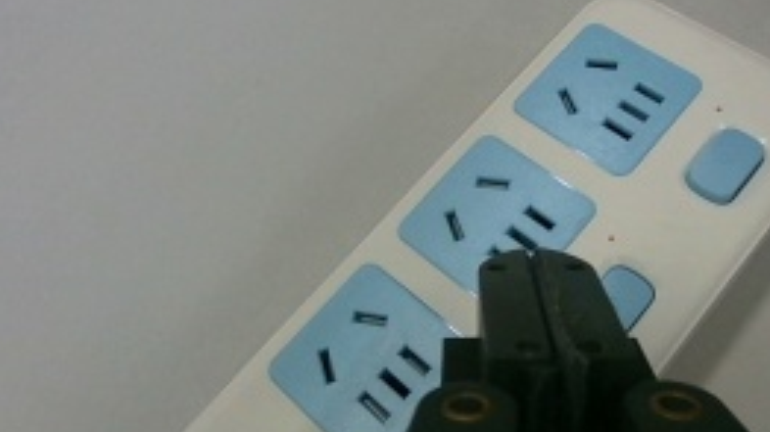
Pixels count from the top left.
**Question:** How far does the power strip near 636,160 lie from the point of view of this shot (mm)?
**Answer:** 148

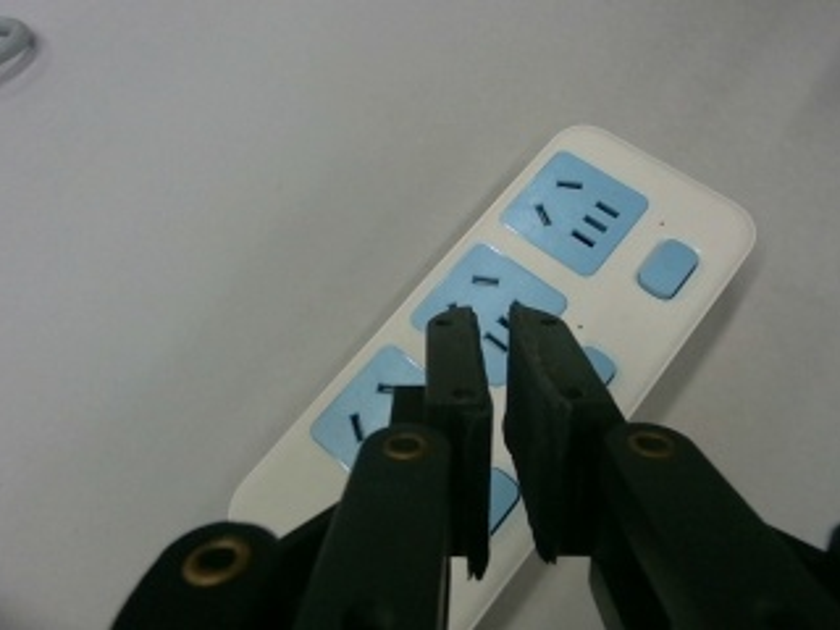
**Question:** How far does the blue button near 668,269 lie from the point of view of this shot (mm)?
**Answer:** 164

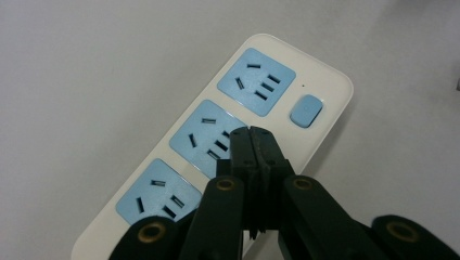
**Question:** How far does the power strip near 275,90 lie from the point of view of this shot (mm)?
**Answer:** 132

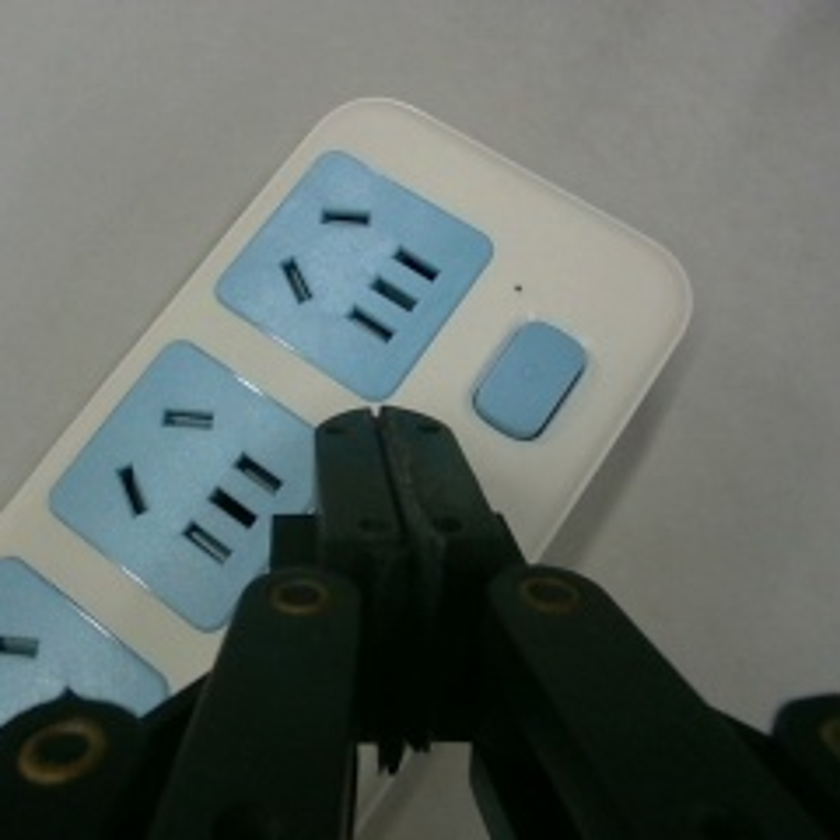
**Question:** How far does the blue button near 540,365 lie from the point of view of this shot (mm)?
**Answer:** 116

